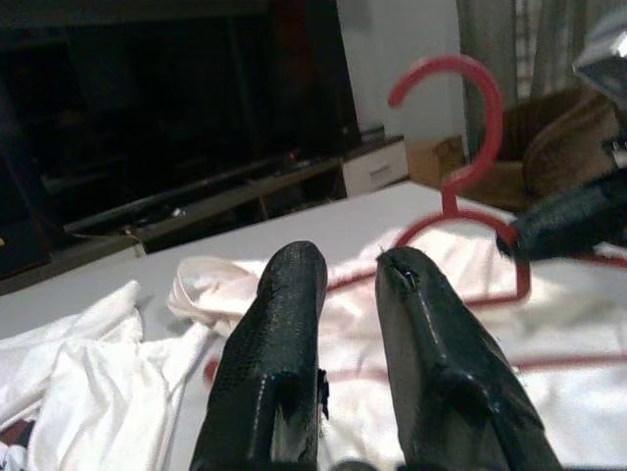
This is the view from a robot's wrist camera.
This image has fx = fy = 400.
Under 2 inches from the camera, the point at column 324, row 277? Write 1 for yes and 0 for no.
0
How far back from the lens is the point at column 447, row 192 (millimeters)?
Depth: 236 millimeters.
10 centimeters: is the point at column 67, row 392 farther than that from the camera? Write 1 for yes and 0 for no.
1
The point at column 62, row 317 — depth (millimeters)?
It's about 552 millimeters away.
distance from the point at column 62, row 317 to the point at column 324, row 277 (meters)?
Looks like 0.589 meters.
